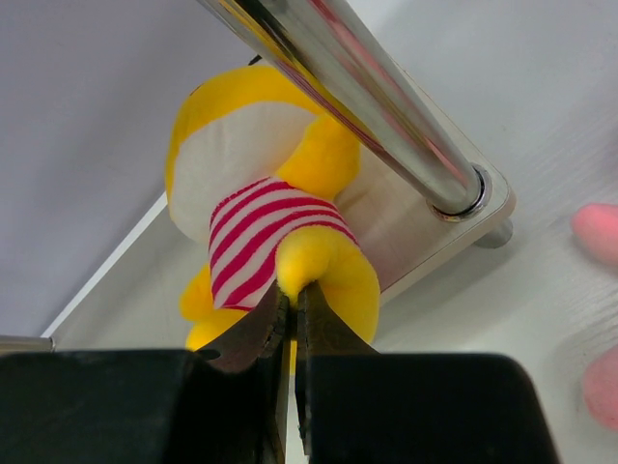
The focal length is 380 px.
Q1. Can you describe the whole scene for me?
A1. A yellow and white plush toy in a pink-and-white striped top is at the tips of my black gripper. Next to it, a shiny metal post rises from a pale, flat base with rounded corners. The surface around them is light grey, and parts of some pink objects show at the right edge.

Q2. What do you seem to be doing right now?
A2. I seem to be grasping a yellow plush toy with my gripper, perhaps to pick it up or put it down.

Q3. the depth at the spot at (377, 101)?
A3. Roughly 11.7 cm

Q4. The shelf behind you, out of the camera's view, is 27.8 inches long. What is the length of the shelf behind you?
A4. 27.8 inches

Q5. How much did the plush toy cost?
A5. I can't tell the toy's price from a photo.

